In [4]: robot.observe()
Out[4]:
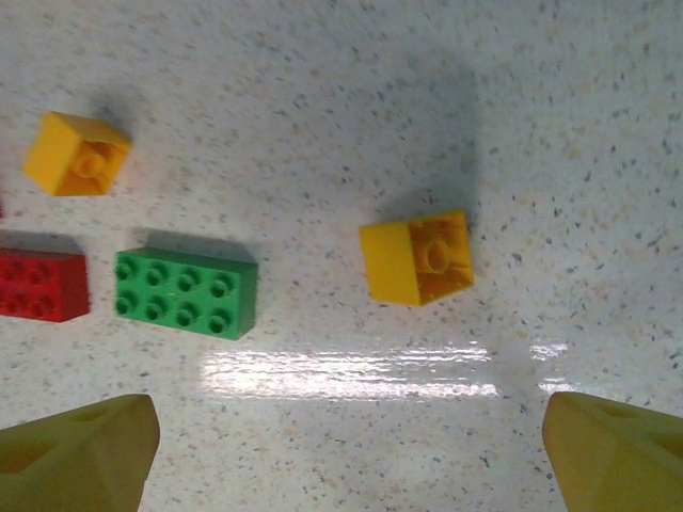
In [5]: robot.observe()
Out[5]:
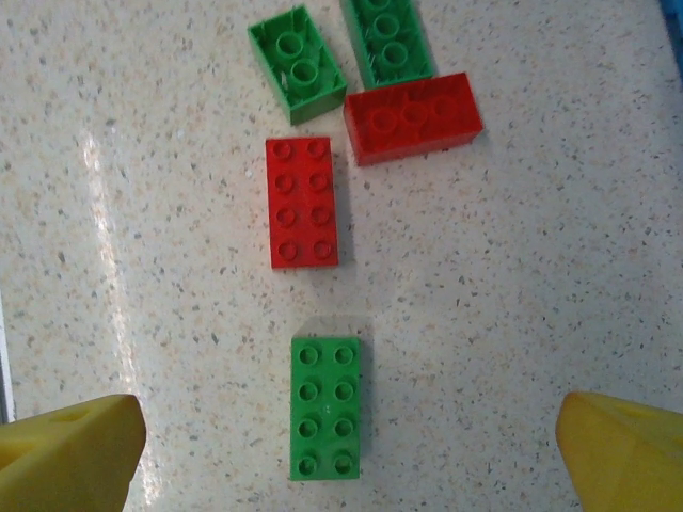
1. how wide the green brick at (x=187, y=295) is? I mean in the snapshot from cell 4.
roughly 3.5 centimetres
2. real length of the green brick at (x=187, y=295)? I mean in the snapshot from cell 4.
roughly 6.5 centimetres
